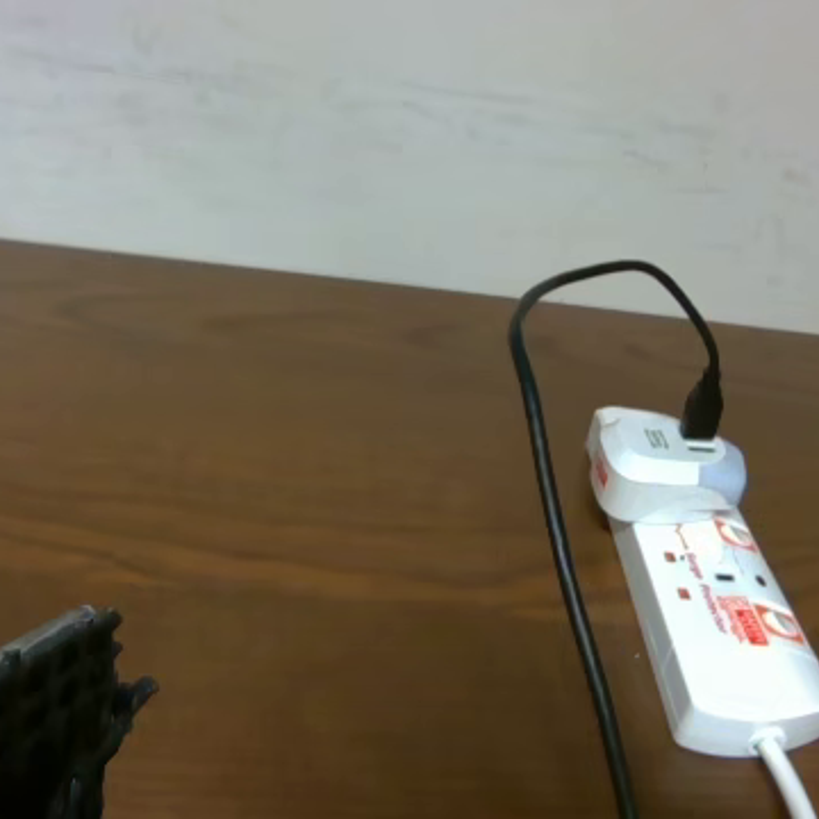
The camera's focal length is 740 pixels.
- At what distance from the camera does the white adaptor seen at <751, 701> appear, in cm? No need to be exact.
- 27 cm
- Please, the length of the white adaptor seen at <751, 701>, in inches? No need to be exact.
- 6 in
